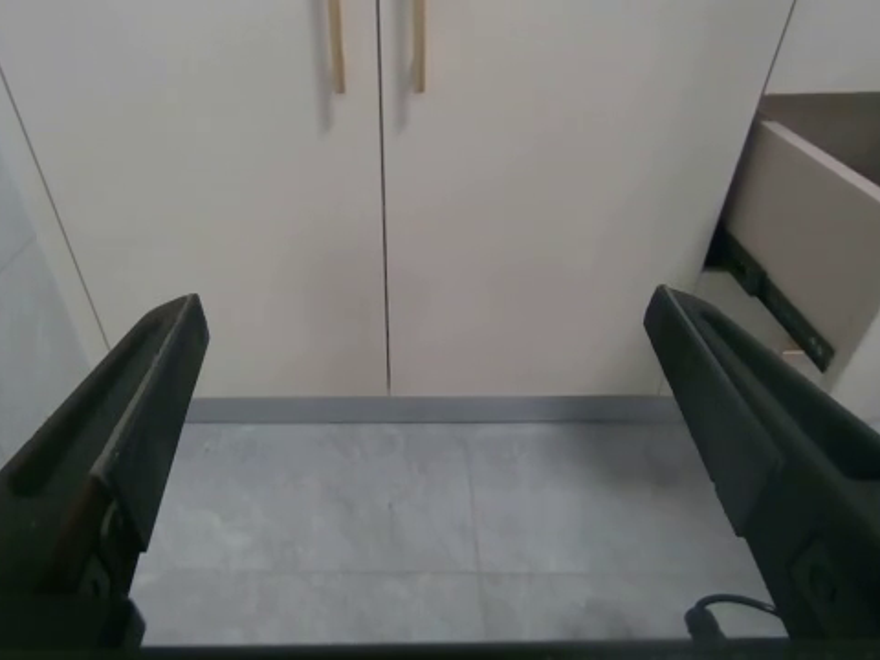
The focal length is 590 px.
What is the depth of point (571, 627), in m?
0.733
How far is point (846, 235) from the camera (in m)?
0.525
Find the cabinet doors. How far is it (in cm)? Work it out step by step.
Location: (534, 202)
Edge pixels: (385, 197), (723, 197)
Size in the image = 723 - 385 = 338 px
True size ~ 40.1 cm
Depth = focal length * true size / size in the image = 590 * 40.1 / 338 = 70.0 cm
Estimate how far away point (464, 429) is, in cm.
101.5
